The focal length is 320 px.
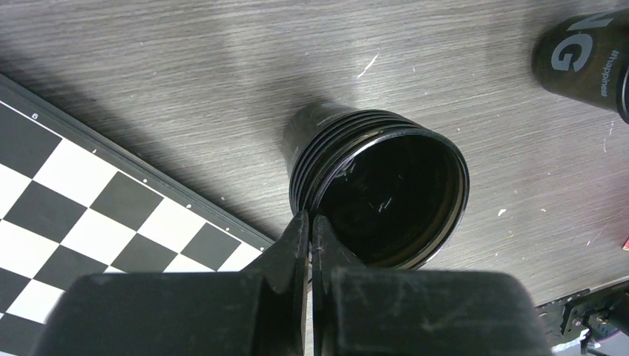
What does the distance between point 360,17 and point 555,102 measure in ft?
0.76

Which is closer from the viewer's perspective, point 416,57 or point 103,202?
point 103,202

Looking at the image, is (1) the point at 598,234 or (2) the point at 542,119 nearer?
(2) the point at 542,119

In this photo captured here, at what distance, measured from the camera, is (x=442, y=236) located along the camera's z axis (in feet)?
0.58

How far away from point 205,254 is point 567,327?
1.856 ft

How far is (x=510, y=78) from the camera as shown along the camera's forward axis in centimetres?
29.5

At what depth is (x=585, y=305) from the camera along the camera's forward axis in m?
0.49

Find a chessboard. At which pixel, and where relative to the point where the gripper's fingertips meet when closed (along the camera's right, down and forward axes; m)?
(89, 199), offset (-0.152, -0.004, 0.068)

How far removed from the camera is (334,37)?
0.24 m

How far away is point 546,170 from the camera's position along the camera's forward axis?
35.7 centimetres

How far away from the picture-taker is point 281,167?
26.9 centimetres

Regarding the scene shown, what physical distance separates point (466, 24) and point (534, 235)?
28.4 centimetres

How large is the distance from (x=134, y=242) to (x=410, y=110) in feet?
0.81

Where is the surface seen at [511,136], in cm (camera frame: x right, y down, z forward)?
(20.1, -4.5, 32.4)

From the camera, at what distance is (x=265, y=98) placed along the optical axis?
0.24 metres

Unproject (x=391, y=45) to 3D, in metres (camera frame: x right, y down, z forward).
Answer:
(0.061, -0.106, 0.253)

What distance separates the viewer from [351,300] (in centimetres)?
3.2

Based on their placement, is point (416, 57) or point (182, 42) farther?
point (416, 57)
